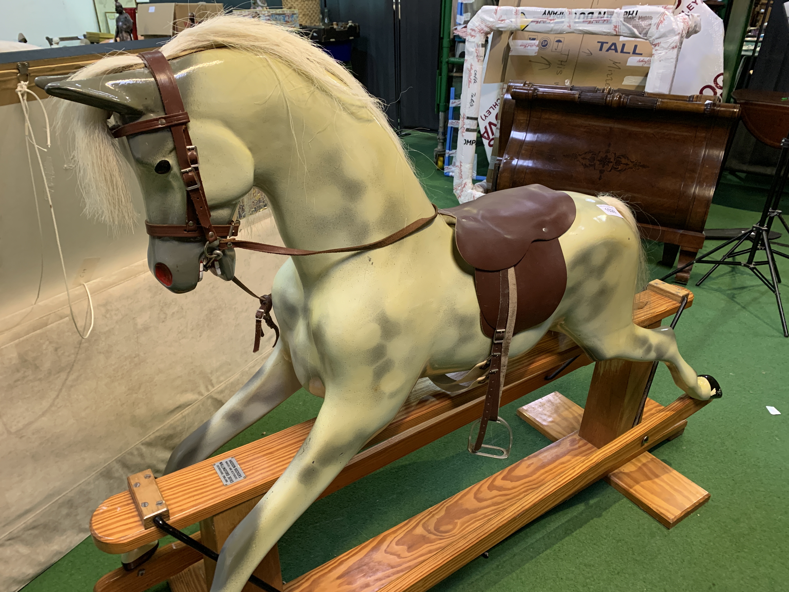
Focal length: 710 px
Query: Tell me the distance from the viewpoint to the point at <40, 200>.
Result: 145.0 cm
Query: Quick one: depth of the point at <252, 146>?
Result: 93.5 cm
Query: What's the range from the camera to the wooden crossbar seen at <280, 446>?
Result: 118.0 cm
